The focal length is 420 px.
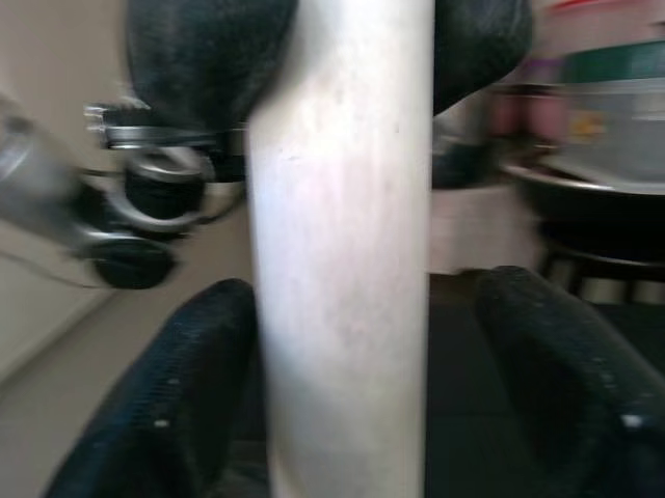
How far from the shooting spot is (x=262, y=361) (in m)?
0.087

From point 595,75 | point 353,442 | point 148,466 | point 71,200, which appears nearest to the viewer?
point 148,466

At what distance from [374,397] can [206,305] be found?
3.7 centimetres

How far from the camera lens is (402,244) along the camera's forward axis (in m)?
0.072

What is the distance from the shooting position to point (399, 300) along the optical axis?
74mm

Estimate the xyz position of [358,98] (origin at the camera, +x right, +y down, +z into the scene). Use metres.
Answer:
(0.004, -0.023, 0.065)

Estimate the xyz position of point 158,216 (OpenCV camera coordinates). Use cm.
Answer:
(-13.1, -2.2, 31.6)

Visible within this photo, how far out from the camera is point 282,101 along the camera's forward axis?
2.71 inches

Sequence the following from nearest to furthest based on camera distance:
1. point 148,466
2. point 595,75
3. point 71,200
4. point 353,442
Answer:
point 148,466 → point 353,442 → point 71,200 → point 595,75

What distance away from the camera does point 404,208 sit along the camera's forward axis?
0.071m

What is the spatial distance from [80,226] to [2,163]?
64mm

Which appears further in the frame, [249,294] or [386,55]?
[249,294]

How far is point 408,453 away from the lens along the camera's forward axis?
84 mm

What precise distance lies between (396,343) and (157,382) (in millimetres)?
40

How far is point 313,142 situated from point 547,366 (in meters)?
0.053

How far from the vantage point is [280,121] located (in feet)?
0.230

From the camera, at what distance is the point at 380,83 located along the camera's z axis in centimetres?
6.5

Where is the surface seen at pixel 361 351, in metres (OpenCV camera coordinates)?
(0.005, 0.019, 0.075)

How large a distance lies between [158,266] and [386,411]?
0.312 meters

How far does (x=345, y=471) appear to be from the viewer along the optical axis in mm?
80

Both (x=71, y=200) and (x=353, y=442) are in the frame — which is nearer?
(x=353, y=442)
